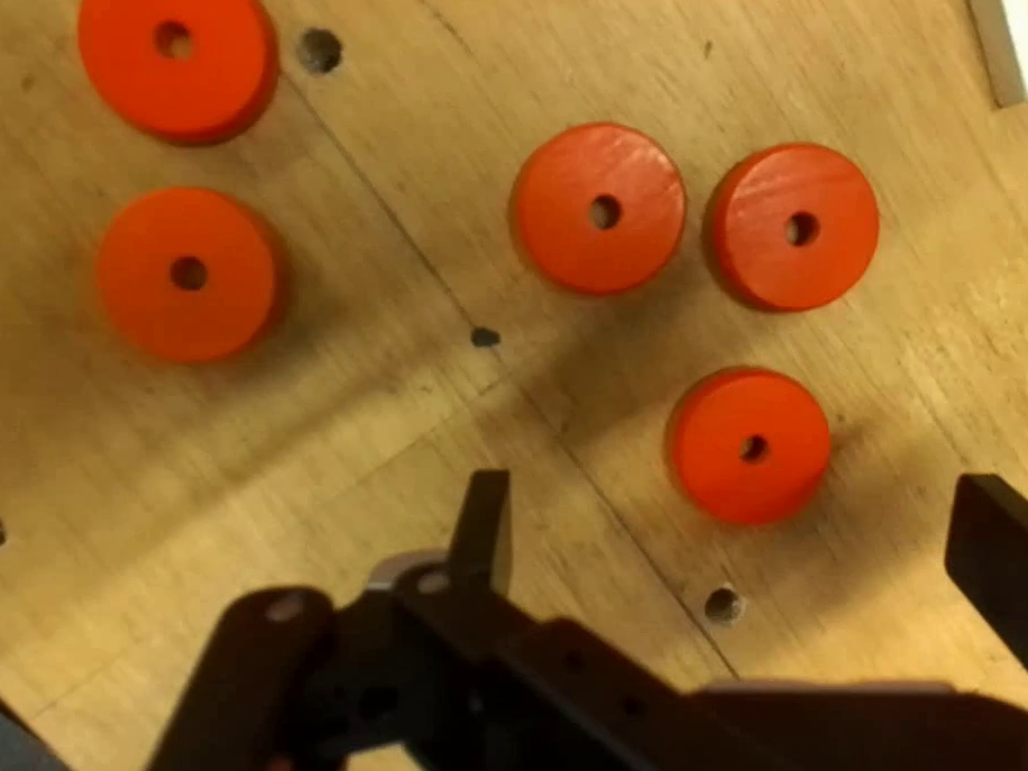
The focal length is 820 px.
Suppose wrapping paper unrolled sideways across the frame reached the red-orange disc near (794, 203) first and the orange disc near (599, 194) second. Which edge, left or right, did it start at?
right
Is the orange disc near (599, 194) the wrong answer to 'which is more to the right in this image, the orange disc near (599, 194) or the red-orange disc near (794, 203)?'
yes
